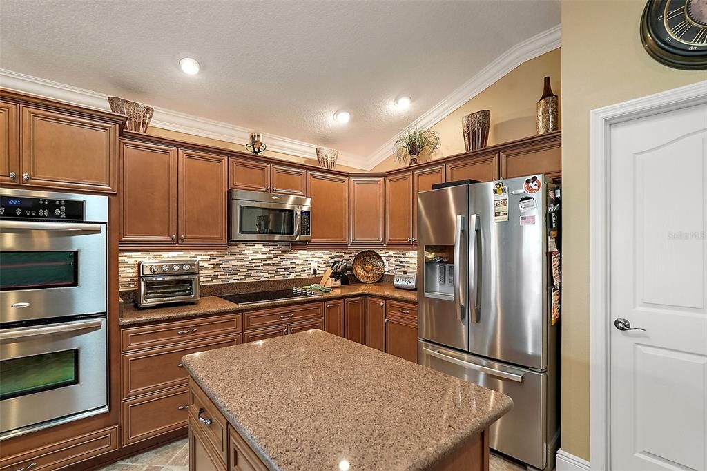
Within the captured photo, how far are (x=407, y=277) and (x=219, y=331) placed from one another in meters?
1.94

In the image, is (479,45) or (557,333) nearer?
(557,333)

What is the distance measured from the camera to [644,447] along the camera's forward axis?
1906 millimetres

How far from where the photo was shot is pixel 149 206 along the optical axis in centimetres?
267

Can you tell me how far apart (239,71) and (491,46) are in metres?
2.19

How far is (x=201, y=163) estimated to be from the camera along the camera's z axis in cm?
294

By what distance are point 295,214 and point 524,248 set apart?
2.15m

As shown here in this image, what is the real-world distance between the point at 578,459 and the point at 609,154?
6.19 feet

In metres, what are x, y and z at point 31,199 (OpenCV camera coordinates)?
(-1.87, -0.21, 1.94)

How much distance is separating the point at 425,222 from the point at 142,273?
2.27 m

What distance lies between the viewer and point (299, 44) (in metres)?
2.55

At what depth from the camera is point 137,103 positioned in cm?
261

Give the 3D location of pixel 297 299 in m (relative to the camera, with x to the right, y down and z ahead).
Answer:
(-0.52, 0.60, 3.12)

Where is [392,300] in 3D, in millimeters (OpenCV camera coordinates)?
(391, 654, 3342)

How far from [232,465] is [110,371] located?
164 cm

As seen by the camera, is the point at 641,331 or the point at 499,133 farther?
the point at 499,133

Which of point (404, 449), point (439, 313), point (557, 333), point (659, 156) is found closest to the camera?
point (404, 449)

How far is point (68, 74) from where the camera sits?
7.98 feet

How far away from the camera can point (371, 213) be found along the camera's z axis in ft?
13.0

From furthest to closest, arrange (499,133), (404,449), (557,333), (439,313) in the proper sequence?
(499,133) > (439,313) > (557,333) > (404,449)

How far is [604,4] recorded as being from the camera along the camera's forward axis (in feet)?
6.51

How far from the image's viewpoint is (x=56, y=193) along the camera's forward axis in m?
2.02
